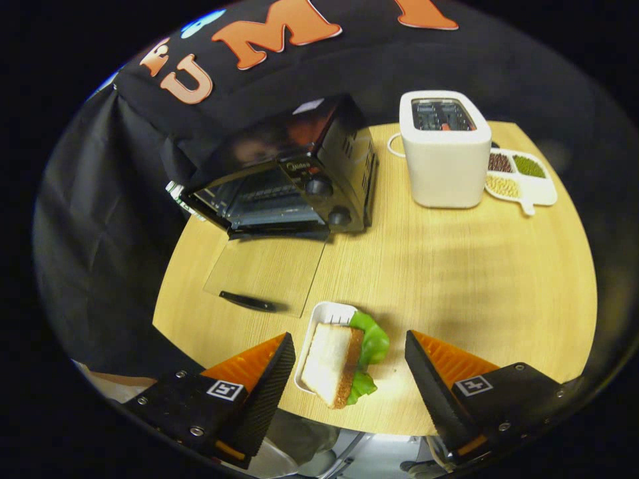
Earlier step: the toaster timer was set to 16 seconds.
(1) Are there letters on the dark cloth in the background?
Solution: Yes, there are orange letters on the dark cloth.
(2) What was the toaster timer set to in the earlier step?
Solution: The toaster timer was set to 16 seconds.
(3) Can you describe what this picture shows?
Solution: A wooden table holds a black toaster oven with its door open, a white toaster, a sandwich with lettuce in a white tray, and a divided white dish of small beans or grains, with two gripper fingers at the bottom of the view.
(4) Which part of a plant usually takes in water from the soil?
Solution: The roots usually take in water from the soil.
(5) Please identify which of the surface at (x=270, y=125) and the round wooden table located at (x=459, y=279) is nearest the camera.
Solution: The round wooden table located at (x=459, y=279)
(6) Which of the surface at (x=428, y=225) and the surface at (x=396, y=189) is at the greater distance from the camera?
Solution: The surface at (x=396, y=189)
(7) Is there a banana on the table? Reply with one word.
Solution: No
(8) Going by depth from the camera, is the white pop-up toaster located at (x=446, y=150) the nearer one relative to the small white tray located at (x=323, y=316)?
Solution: Yes
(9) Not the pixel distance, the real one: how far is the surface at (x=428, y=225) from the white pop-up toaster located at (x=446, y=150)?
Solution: Approx. 15 cm
